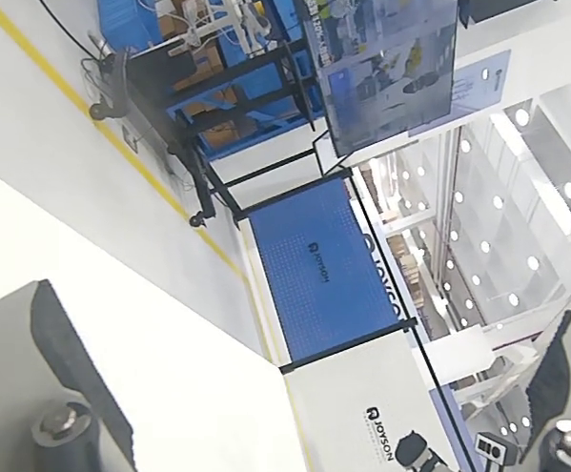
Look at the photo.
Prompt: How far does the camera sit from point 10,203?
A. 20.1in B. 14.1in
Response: B.

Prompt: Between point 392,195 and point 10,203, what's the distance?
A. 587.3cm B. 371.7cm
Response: A.

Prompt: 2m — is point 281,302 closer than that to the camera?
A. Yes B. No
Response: B.

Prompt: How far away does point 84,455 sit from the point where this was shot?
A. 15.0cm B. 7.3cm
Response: B.

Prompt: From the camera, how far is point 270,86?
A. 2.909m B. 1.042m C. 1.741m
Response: A.

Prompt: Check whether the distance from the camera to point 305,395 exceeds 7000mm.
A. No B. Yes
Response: A.

